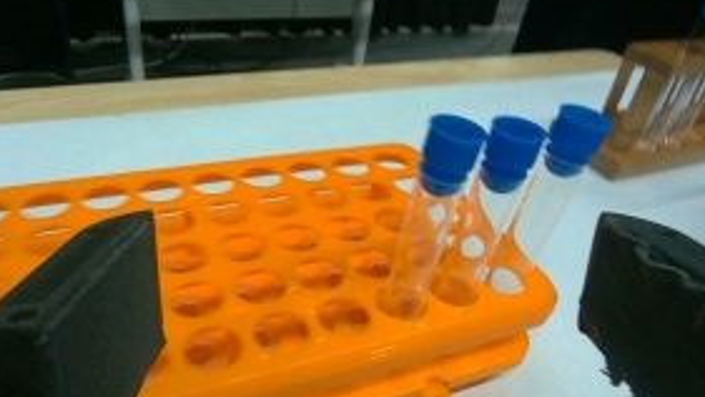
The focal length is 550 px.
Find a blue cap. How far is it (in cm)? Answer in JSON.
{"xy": [515, 141], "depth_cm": 15.6}
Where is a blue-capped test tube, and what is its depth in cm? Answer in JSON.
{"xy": [455, 136], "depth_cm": 14.7}
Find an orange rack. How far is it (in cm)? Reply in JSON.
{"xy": [287, 363], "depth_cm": 16.7}
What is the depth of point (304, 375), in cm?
16.9
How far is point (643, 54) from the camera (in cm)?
34.5
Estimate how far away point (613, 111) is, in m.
0.419
